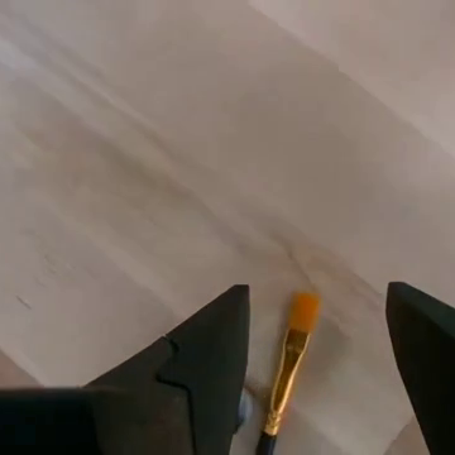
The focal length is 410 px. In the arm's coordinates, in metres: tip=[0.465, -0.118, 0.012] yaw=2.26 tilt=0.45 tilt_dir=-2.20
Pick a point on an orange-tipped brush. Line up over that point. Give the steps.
Orange-tipped brush: pixel (288, 364)
Going straight down, the gripper lands at: (327, 291)
Gap right in the image ≈ -0.012 m
Gap up in the image ≈ -0.021 m
Image right, in the arm's axes = (cos(yaw), sin(yaw)) = (cos(2.26), sin(2.26)) = (-0.636, 0.772)
Image up, in the arm's axes = (-sin(yaw), cos(yaw)) = (-0.772, -0.636)
Move = gap right × image right + gap up × image up = -0.012 × (-0.636, 0.772) + (-0.021) × (-0.772, -0.636) = (0.024, 0.004) m
Goal = tip + move = (0.465, -0.118) + (0.024, 0.004) = (0.489, -0.114) m
Distance to move = √(0.024² + 0.004²) = 0.024 m
Already lined up (within 0.02 m)? 0.024 ≥ 0.02, so no
